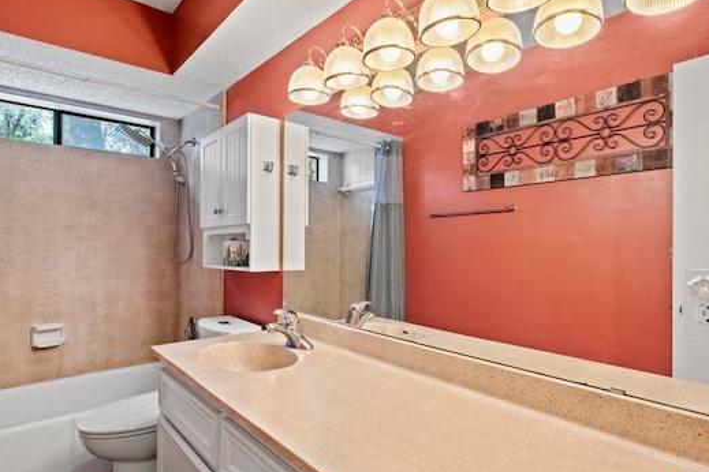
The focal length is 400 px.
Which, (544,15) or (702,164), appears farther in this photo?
(544,15)

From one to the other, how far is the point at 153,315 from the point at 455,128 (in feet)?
9.17

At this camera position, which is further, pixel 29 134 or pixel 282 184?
pixel 29 134

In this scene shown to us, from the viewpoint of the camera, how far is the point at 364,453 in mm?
800

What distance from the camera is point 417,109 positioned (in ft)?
4.66

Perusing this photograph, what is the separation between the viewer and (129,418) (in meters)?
2.01

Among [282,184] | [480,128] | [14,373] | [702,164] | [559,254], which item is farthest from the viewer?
[14,373]

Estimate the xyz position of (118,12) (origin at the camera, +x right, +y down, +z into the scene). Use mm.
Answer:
(-1335, -1261, 2198)

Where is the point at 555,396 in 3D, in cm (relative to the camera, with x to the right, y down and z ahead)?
(49, 39, 98)

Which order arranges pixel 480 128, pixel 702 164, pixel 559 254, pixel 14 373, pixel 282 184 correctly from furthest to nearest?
pixel 14 373 → pixel 282 184 → pixel 480 128 → pixel 559 254 → pixel 702 164

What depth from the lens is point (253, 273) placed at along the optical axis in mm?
2377

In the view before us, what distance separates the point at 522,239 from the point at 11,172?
3.10 meters

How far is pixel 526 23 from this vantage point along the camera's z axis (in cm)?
112

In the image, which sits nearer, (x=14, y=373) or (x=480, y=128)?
(x=480, y=128)

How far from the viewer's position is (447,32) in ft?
4.13

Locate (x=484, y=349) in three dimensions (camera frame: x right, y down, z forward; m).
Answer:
(0.38, 0.34, 1.17)

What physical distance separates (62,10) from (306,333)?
2.09 metres

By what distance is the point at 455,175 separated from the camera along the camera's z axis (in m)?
1.26

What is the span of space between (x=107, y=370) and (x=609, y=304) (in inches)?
123

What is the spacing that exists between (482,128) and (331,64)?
29.6 inches

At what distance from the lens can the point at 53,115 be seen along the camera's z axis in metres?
2.77

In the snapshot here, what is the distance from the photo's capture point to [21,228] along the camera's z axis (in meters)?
2.59

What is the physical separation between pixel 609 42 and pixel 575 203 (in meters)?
0.39
